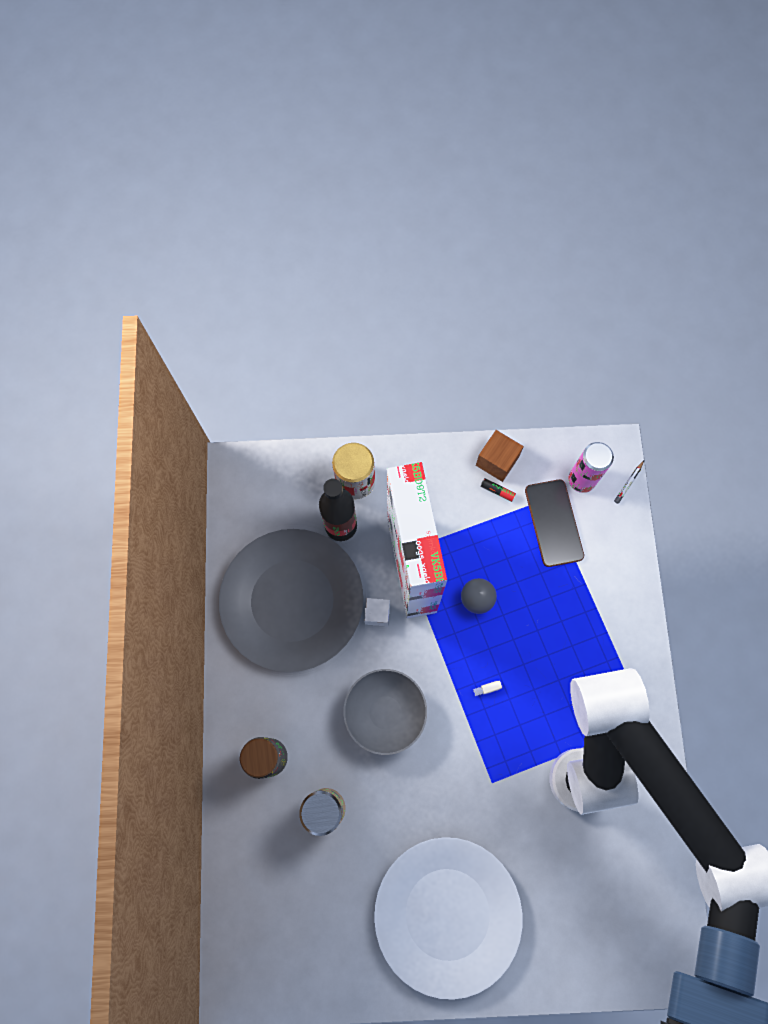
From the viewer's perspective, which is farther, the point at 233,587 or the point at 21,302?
the point at 21,302

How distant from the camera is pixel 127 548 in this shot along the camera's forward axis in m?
1.07

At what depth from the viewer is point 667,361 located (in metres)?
2.43

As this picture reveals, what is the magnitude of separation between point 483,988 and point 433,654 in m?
0.53

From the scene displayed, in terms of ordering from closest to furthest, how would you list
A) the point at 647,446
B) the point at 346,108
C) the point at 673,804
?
the point at 673,804 < the point at 647,446 < the point at 346,108

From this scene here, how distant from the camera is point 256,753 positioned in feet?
4.34

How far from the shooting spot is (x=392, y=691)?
4.814ft

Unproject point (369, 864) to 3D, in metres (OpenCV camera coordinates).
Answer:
(-0.024, 0.584, 1.396)

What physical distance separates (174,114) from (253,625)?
1.94 meters

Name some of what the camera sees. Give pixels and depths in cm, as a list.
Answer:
- plate (291, 600): 151.5 cm
- bowl (385, 711): 146.0 cm

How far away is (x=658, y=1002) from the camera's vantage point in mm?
1336

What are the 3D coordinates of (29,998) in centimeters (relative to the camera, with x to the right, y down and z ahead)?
(-83.8, 115.0, 198.9)

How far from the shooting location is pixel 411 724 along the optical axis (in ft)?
4.73

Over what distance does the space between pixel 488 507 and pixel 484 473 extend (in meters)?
0.07

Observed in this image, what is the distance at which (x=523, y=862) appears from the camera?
54.90 inches

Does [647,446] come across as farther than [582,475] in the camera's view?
Yes

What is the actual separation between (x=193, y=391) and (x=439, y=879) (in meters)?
1.54

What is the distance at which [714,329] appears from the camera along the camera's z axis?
246.0 centimetres
